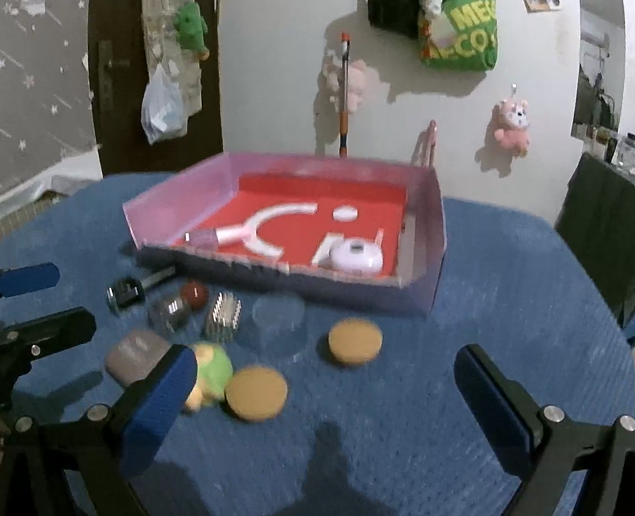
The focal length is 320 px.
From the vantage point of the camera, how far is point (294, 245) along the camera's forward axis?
1.147 ft

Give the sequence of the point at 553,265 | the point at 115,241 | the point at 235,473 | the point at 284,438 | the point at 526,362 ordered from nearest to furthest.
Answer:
the point at 235,473 < the point at 284,438 < the point at 526,362 < the point at 553,265 < the point at 115,241

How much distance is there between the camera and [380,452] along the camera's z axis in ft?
0.498

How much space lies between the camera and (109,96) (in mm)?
788

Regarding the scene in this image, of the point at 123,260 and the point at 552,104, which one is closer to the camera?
the point at 123,260

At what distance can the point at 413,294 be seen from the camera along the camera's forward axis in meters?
0.231

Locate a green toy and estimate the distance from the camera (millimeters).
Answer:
(214, 372), 170 millimeters

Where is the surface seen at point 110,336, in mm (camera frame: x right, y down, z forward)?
(-181, 68, 223)

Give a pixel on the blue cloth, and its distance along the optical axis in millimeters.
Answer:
[502, 290], 273 millimeters

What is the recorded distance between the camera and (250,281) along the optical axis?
0.273 meters

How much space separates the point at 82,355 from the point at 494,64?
56.41 inches

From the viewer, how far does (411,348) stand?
22.0cm

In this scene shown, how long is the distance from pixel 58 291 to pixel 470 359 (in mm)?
393

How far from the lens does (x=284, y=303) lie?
0.718 feet

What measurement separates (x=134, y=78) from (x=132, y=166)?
340 mm

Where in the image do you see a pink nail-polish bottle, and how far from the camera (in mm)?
(203, 238), 319 mm

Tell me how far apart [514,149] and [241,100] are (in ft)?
4.337

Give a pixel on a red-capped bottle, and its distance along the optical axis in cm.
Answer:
(181, 304), 23.3 cm

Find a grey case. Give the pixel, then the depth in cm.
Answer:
(135, 352), 19.1 cm

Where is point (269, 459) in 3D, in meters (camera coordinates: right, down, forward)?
(-0.028, 0.114, 0.150)

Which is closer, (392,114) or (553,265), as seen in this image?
(553,265)

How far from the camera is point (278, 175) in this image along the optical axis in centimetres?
45.3

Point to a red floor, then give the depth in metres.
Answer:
(387, 224), 0.378 metres
